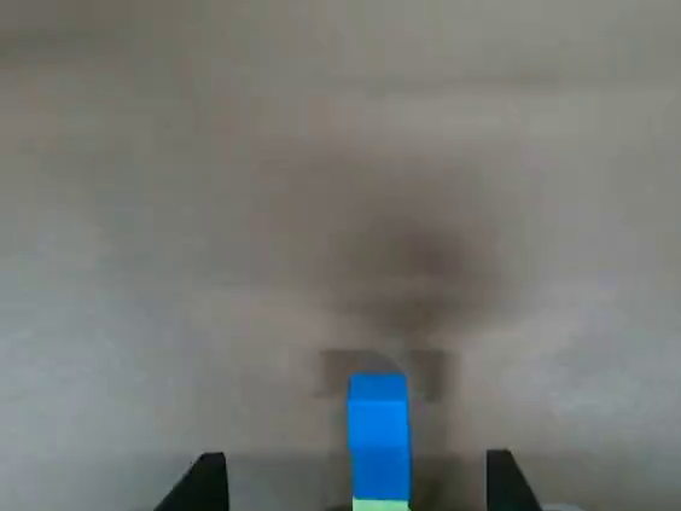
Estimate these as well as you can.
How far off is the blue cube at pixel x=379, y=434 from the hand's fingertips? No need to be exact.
26 mm
